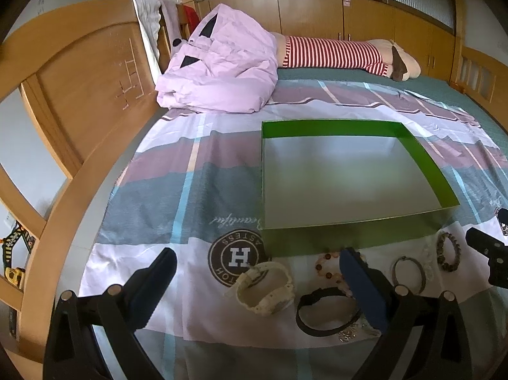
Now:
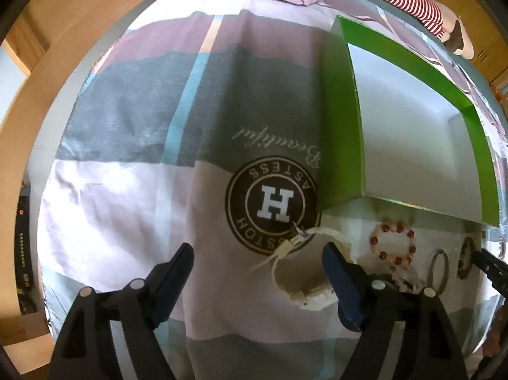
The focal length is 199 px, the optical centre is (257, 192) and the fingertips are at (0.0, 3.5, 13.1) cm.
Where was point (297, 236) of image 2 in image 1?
[249, 269]
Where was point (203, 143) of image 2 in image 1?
[192, 228]
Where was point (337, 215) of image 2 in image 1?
[285, 256]
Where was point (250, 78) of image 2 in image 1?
[219, 184]
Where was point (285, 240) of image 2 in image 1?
[242, 273]
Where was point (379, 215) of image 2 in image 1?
[318, 247]
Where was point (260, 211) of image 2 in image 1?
[230, 262]
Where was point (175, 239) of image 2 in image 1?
[180, 285]
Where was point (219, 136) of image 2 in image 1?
[201, 223]
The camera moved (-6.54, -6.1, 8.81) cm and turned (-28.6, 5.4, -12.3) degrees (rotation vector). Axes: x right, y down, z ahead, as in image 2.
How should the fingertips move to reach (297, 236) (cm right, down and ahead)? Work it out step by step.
In image 1: (249, 269)
Lens distortion: small
Without the rotation = (249, 269) rotated by (28.6, -5.4, 12.3) degrees = (226, 162)
Parallax in y = 162 - 236 = -74 px
Pixels from centre = 162 - 192 = -30 px
Depth = (focal length * move down - pixels from centre * move ahead) / parallax = (199 * (-6.1) - (-30) * 8.81) / (-74) = (-1213.9 - (-264.3)) / (-74) = -949.6 / (-74) = 12.8 cm
Right of the camera = (x - centre x) * depth / focal length = (297 - 257) * 12.8 / 199 = 2.6 cm
Down from the camera = (y - centre y) * depth / focal length = (236 - 192) * 12.8 / 199 = 2.8 cm
From the fingertips = (right, down, depth) - fingertips = (2.6, 2.8, 12.8) - (0.0, 3.5, 13.1) = (2.6, -0.7, -0.3) cm
Between the fingers? maybe
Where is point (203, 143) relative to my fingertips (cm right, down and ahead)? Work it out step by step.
In image 1: (192, 228)
Lens distortion: too large to triangulate
Depth by eye ~ 14.9 cm
Right of the camera ~ -4.2 cm
Down from the camera ~ -3.9 cm
From the fingertips = (right, down, depth) - fingertips = (-4.2, -3.9, 14.9) - (0.0, 3.5, 13.1) = (-4.2, -7.4, 1.8) cm
Between the fingers? no
